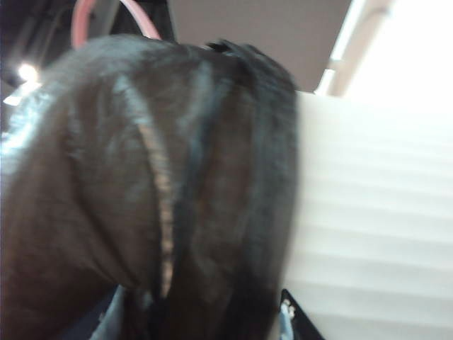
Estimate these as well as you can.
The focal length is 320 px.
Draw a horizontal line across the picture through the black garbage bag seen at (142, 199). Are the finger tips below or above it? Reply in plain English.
In the picture, the finger tips are below the black garbage bag seen at (142, 199).
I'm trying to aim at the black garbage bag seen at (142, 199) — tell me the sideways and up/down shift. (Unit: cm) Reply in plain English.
Move 1.8cm left and 2.3cm up to align with the black garbage bag seen at (142, 199).
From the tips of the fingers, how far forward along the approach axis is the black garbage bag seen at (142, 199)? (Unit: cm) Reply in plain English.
Around 1.5cm forward.
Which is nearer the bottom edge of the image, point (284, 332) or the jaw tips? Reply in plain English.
Point (284, 332) is closer to the bottom edge than the jaw tips.
